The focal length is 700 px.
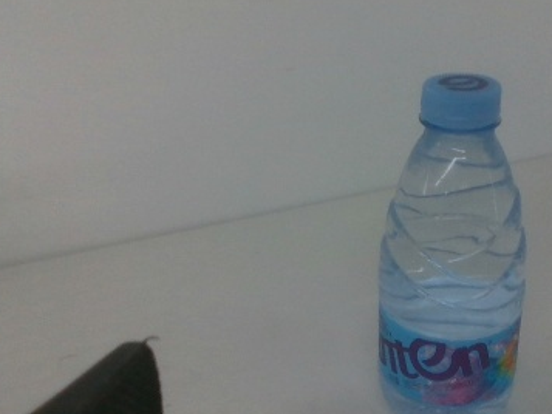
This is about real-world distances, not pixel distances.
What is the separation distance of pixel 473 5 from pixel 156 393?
459 millimetres

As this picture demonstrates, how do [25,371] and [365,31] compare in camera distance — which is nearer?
[25,371]

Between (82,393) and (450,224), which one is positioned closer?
(82,393)

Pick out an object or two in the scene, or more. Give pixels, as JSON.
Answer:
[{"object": "water bottle", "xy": [455, 261]}]

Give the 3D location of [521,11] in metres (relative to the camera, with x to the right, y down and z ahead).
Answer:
(0.188, -0.150, 0.521)

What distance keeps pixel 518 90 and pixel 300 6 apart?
0.657ft

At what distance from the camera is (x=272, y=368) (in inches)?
14.61

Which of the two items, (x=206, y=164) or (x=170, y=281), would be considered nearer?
(x=170, y=281)

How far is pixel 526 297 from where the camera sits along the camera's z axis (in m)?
0.405

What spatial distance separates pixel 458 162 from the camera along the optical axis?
268 millimetres

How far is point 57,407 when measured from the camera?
3.77 inches

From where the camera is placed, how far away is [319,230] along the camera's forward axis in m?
0.494

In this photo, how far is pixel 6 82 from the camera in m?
0.451

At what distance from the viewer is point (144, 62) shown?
0.466 meters

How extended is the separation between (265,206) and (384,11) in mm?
168

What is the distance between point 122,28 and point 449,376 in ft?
0.972

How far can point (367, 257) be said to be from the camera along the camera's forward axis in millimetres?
458

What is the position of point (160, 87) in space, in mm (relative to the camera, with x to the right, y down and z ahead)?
(-76, -79, 476)
